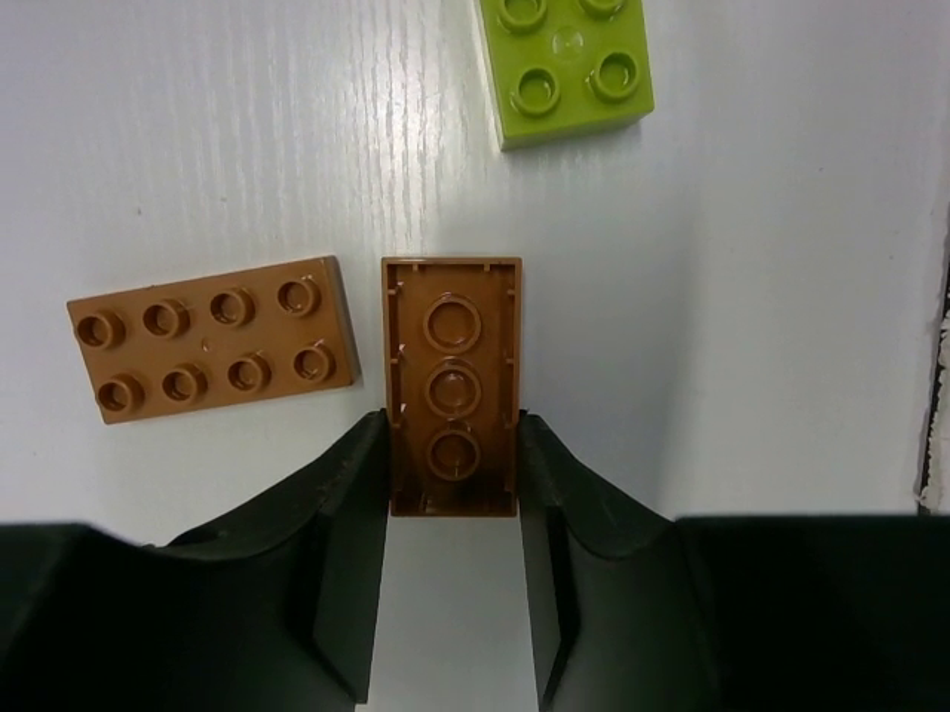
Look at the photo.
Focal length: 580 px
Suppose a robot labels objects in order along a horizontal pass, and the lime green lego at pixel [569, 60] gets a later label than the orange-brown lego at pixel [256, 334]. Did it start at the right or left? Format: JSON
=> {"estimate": "left"}
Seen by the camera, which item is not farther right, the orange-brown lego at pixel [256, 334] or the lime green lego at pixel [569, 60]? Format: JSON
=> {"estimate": "the orange-brown lego"}
